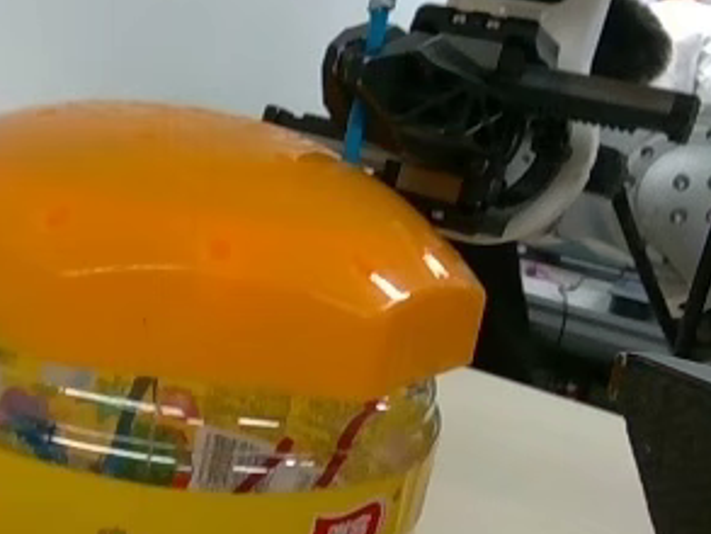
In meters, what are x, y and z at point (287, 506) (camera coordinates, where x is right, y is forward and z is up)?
(-0.011, 0.156, -0.039)

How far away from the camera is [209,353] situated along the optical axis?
14.7 centimetres

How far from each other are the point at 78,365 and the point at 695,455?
0.293 feet

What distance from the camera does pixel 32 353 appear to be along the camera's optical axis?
14.2cm

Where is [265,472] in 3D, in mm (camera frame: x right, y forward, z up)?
(-15, 153, -33)

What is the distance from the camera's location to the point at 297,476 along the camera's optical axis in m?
0.16

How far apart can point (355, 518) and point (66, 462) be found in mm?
52

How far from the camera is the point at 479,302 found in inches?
7.42

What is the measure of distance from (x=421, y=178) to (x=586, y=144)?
57 mm

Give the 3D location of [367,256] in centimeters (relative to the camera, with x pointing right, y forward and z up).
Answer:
(0.2, 16.4, 0.2)

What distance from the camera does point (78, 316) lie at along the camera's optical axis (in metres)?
0.14

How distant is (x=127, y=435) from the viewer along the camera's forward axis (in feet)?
0.48

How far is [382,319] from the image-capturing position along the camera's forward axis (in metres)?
0.16

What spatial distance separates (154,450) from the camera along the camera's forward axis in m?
0.15

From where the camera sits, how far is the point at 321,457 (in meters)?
0.16

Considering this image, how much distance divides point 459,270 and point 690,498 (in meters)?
0.10

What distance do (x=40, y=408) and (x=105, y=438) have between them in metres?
0.01

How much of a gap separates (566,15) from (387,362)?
0.15 m
